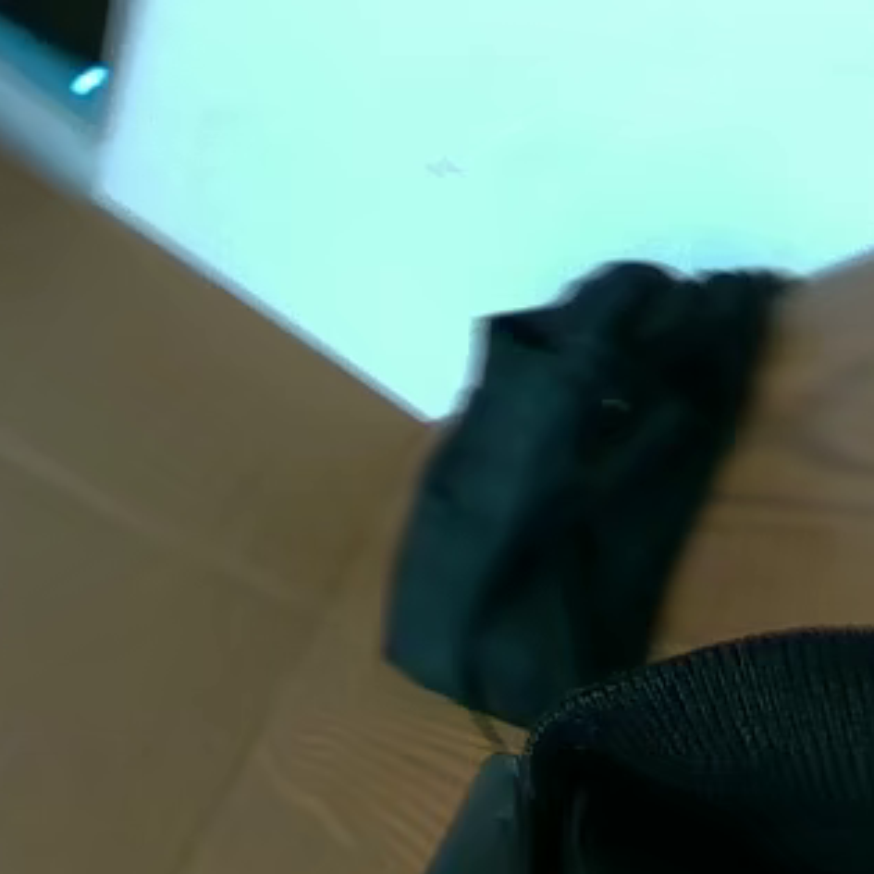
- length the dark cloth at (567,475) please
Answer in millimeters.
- Roughly 250 millimeters.
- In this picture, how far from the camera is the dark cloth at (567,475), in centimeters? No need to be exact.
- Roughly 40 centimeters.
